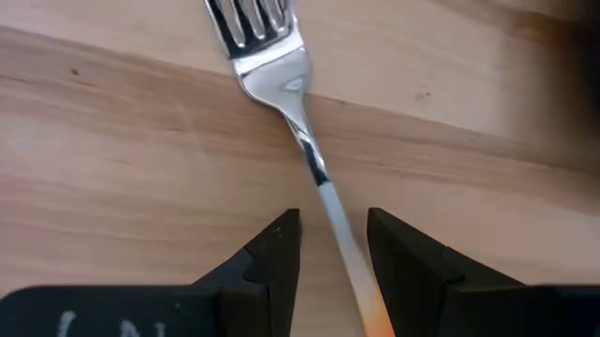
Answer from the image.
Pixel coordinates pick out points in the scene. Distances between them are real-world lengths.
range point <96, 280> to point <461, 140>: 15 centimeters
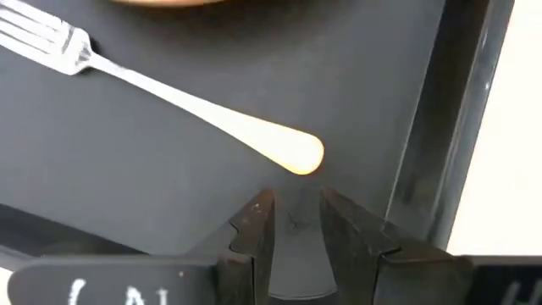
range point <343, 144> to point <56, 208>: 17 centimeters
